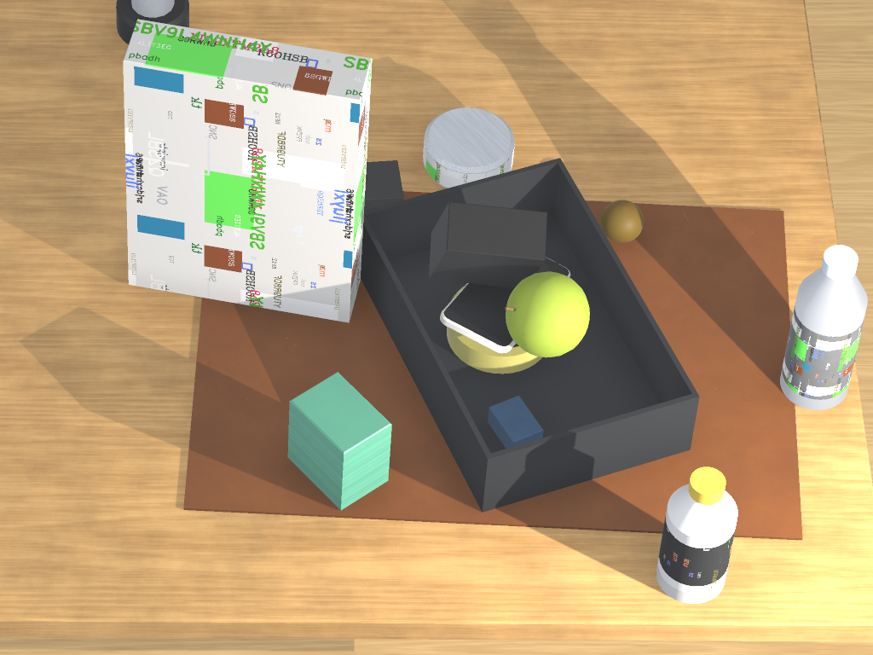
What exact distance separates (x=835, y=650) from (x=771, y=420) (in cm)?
69.8

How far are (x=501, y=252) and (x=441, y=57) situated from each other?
39.4 centimetres

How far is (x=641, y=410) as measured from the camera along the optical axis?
297.1 centimetres

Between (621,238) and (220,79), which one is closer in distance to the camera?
(220,79)

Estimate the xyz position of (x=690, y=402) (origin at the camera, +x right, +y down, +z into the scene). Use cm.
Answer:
(22.1, 6.5, 298.6)

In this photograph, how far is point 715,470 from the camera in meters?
2.86

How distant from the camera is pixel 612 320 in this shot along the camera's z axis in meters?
3.13

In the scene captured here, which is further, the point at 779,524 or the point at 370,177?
the point at 370,177

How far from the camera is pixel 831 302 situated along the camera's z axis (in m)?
2.98

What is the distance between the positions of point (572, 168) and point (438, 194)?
18.8 centimetres

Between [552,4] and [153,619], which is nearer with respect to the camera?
[153,619]

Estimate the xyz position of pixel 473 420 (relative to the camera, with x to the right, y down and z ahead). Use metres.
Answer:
(0.033, 0.082, 3.047)

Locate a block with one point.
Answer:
(514, 423)

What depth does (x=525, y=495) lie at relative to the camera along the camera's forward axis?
2992mm

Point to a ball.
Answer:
[621,221]

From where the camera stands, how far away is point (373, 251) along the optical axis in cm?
308.6

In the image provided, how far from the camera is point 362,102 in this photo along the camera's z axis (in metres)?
2.92

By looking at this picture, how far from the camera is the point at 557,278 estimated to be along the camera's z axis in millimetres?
3009

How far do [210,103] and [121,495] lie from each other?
0.35 meters
